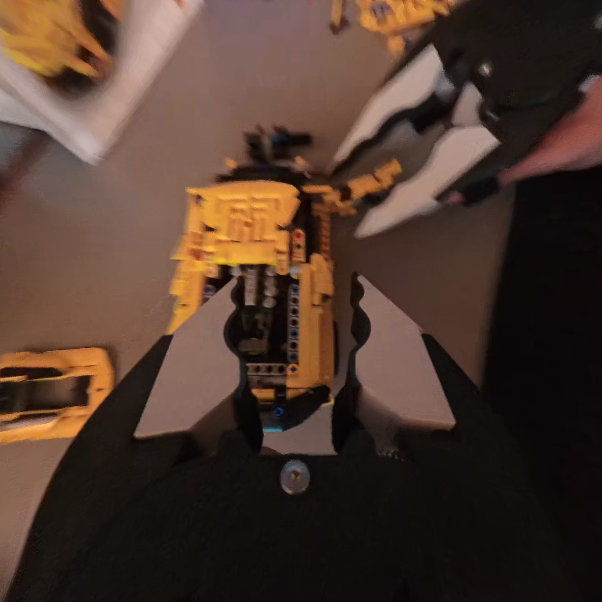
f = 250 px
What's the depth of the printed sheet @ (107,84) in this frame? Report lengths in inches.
It's 10.2 inches away.
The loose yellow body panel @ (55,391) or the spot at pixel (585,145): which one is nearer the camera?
That's the spot at pixel (585,145).
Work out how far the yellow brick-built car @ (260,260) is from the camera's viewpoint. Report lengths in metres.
That's 0.177 metres.
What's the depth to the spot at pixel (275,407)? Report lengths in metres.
Depth: 0.159 metres.
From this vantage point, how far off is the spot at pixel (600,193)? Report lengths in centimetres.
Estimated at 21.7 centimetres.
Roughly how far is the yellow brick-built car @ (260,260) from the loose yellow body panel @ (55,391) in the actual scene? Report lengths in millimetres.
Close to 220 millimetres.
